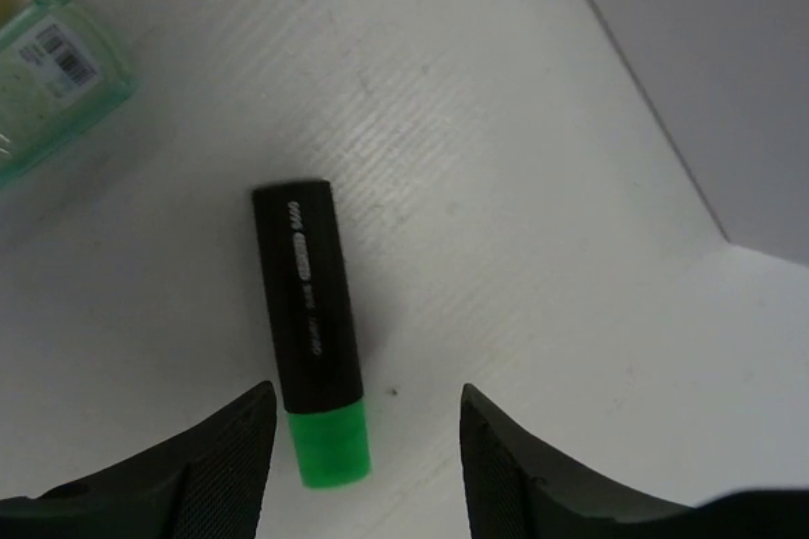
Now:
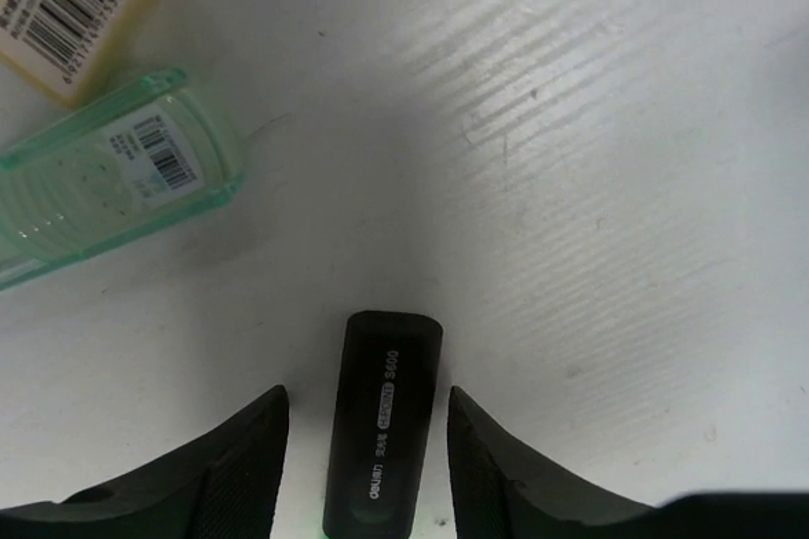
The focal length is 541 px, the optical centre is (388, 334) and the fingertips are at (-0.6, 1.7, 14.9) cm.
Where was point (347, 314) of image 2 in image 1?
[248, 189]
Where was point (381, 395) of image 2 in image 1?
[295, 246]
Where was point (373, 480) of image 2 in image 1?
[312, 335]
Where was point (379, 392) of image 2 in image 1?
[292, 244]
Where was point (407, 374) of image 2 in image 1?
[311, 222]
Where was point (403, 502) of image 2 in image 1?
[344, 351]
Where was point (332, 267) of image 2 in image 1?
[226, 150]
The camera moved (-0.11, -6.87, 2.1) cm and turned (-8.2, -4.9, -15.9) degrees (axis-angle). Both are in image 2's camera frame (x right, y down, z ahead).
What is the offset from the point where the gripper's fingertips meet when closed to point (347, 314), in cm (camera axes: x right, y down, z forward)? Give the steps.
In image 1: (248, 189)
Lens distortion: small
Without the rotation = (248, 189) rotated by (8.2, 4.9, 15.9) degrees = (347, 78)
Parallax in y = 78 - 314 = -236 px
Pixels from centre = 78 - 334 = -256 px
Depth = (focal length * move down - pixels from centre * move ahead) / parallax = (541 * (-6.87) - (-256) * 2.1) / (-236) = (-3716.67 - (-537.6)) / (-236) = -3179.07 / (-236) = 13.5 cm
Right of the camera = (x - centre x) * depth / focal length = (347 - 388) * 13.5 / 541 = -1.0 cm
Down from the camera = (y - centre y) * depth / focal length = (314 - 334) * 13.5 / 541 = -0.5 cm
Offset = (right, down, depth) - fingertips = (-1.0, -0.5, 13.5) - (-0.6, 1.7, 14.9) = (-0.4, -2.2, -1.4) cm
If I closed now, would that point be between the fingertips? no
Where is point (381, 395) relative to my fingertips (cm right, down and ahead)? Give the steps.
In image 1: (295, 246)
Lens distortion: small
Without the rotation = (295, 246) rotated by (8.2, 4.9, 15.9) degrees = (378, 150)
Parallax in y = 150 - 395 = -245 px
Pixels from centre = 150 - 334 = -184 px
Depth = (focal length * move down - pixels from centre * move ahead) / parallax = (541 * (-6.87) - (-184) * 2.1) / (-245) = (-3716.67 - (-386.4)) / (-245) = -3330.27 / (-245) = 13.6 cm
Right of the camera = (x - centre x) * depth / focal length = (381 - 388) * 13.6 / 541 = -0.2 cm
Down from the camera = (y - centre y) * depth / focal length = (395 - 334) * 13.6 / 541 = 1.5 cm
Offset = (right, down, depth) - fingertips = (-0.2, 1.5, 13.6) - (-0.6, 1.7, 14.9) = (0.4, -0.2, -1.3) cm
If I closed now, would that point be between the fingertips? maybe
